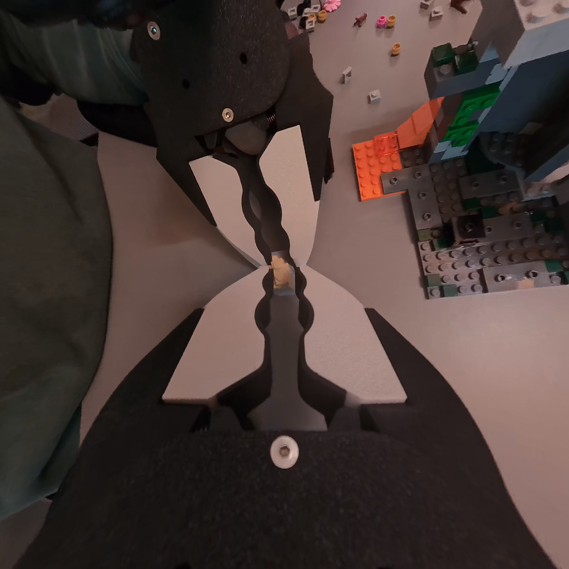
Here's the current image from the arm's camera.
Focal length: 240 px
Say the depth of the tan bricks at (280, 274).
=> 15.4 centimetres from the camera.
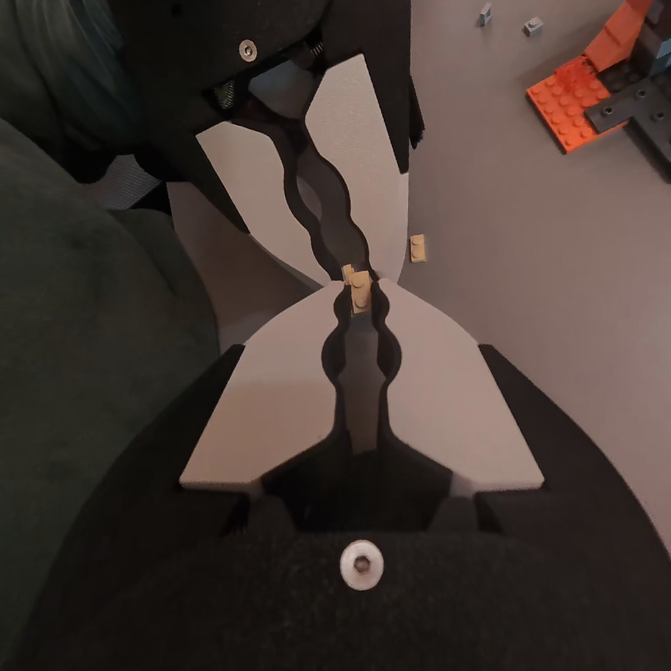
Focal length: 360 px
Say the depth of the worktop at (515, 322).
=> 18.5 centimetres from the camera.
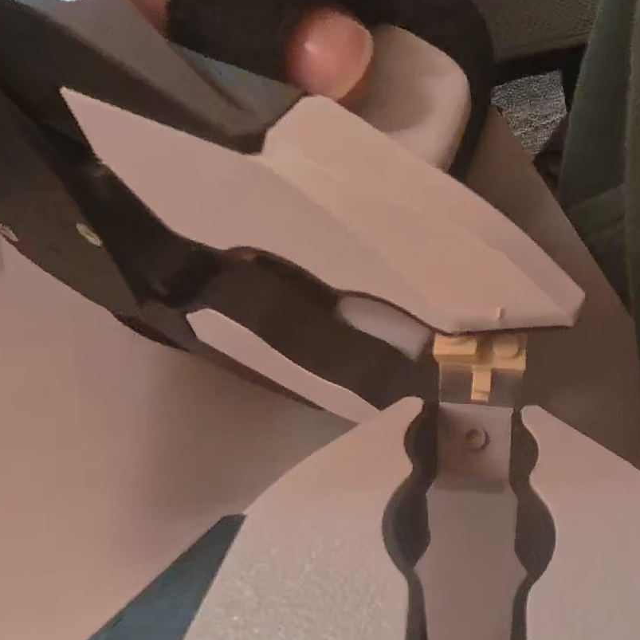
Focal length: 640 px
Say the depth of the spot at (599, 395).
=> 21.0 centimetres from the camera.
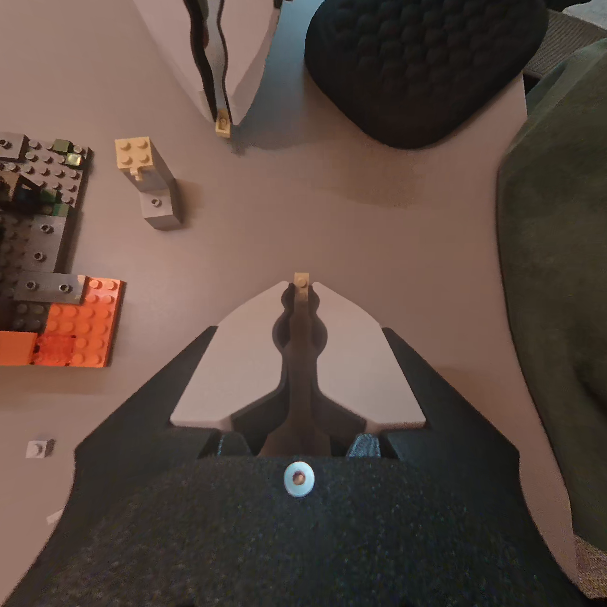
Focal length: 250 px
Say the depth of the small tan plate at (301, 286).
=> 14.5 centimetres from the camera.
